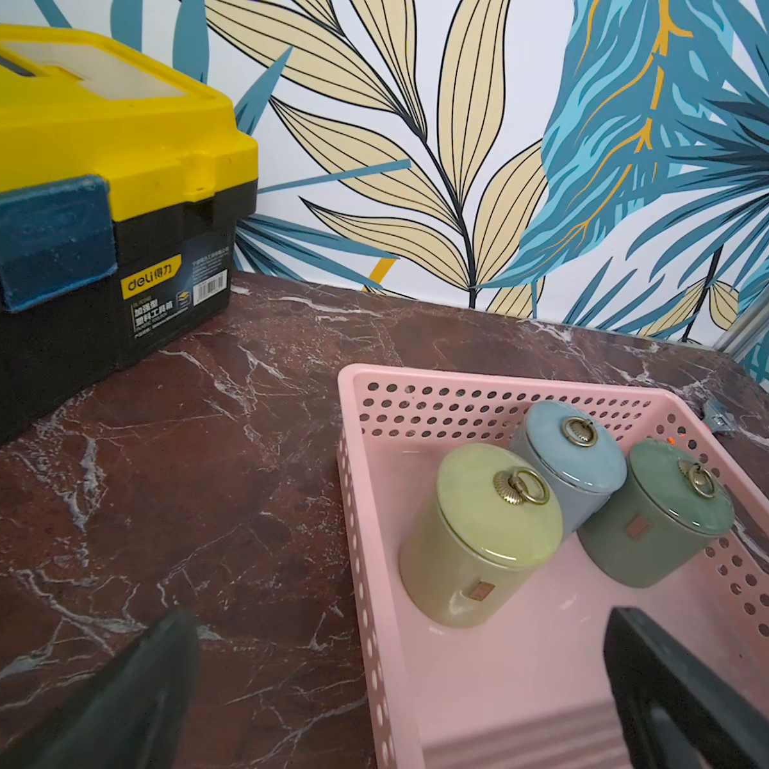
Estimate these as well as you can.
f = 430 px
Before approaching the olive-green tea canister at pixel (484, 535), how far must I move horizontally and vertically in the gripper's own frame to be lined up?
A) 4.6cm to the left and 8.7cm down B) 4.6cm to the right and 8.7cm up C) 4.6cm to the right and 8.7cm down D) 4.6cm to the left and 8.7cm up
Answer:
C
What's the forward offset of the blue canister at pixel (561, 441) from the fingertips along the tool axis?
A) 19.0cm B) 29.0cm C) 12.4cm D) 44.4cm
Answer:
A
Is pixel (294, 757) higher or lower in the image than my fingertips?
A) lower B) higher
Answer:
A
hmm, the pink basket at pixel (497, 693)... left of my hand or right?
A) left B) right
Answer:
B
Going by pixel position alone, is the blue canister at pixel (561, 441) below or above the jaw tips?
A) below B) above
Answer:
B
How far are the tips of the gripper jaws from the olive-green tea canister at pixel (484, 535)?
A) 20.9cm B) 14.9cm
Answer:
B
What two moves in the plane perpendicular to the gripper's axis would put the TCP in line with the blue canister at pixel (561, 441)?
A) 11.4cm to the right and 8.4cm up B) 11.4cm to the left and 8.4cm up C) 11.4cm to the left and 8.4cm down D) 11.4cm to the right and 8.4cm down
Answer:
D
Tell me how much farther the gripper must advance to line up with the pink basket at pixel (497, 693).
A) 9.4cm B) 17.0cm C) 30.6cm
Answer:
A
